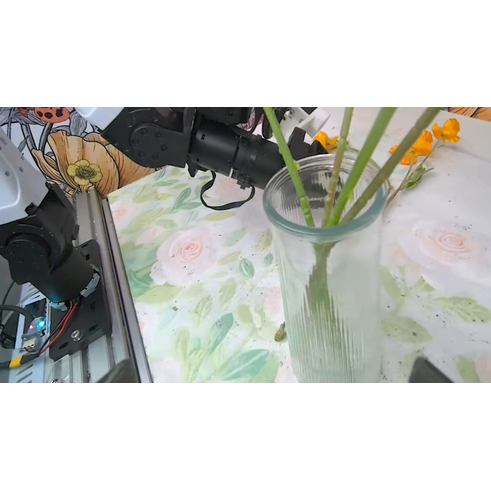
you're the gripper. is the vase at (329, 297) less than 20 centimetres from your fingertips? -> Yes.
